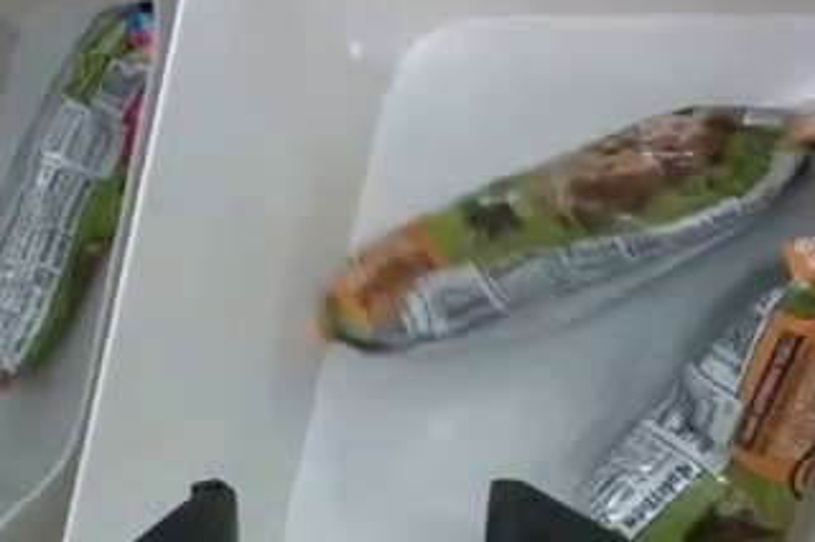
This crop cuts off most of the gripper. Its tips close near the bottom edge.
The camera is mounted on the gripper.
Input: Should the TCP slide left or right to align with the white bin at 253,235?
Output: left
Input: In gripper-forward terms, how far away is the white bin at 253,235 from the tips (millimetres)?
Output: approximately 105 mm
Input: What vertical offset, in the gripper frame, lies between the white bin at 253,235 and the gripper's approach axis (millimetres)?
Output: 19 mm up
